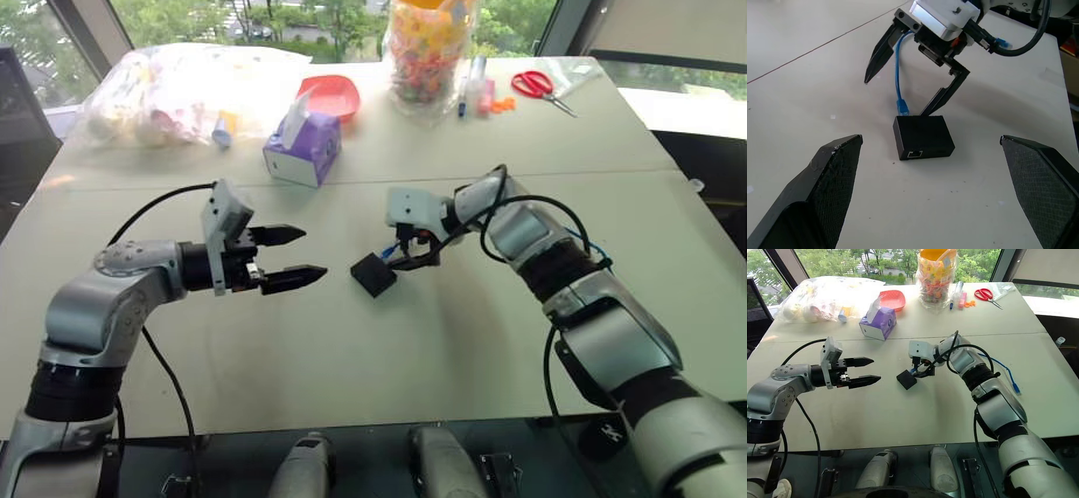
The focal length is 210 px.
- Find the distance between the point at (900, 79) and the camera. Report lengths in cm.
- Around 28.4 cm.
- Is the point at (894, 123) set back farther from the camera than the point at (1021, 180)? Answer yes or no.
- yes
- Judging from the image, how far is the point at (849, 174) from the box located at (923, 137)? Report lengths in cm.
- ~13.0 cm
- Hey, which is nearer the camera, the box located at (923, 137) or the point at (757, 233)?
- Going with the point at (757, 233).
